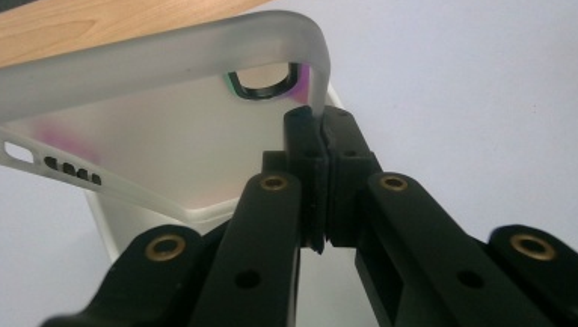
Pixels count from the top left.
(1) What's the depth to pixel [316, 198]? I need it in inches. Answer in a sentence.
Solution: It's 3.6 inches away.
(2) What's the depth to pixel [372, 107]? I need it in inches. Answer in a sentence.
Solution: It's 9.1 inches away.
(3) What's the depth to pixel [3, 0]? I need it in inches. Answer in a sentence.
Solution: It's 10.2 inches away.
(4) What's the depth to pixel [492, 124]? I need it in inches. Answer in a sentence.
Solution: It's 9.2 inches away.
